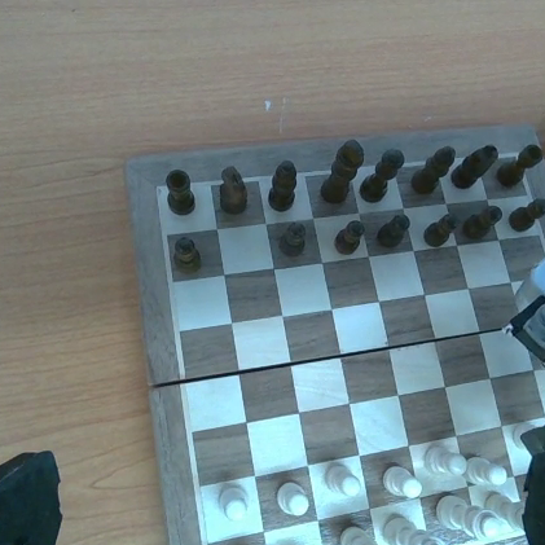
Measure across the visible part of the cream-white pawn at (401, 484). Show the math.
Physical span ≈ 2.0 cm
Edge pixels: (387, 472), (416, 496)
Span in pixels = √((416 - 387)² + (496 - 472)²) = 38 px
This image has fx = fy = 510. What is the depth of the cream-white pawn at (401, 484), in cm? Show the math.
Distance = focal length × physical span / span in pixels = 510 × 2.0 / 38 = 26.8 cm
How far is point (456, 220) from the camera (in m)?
0.314
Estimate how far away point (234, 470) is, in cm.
28.1
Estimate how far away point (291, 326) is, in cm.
30.4
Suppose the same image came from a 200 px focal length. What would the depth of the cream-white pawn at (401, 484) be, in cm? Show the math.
Distance = focal length × physical span / span in pixels = 200 × 2.0 / 38 = 10.5 cm
